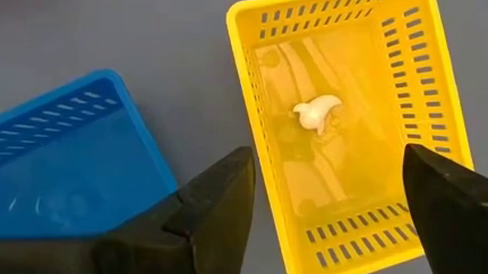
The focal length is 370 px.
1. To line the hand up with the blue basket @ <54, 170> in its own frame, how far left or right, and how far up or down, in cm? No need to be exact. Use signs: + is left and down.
(15, 6)
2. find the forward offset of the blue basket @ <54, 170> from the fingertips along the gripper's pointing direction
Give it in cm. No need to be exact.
9
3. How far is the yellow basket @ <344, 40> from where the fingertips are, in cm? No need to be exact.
16
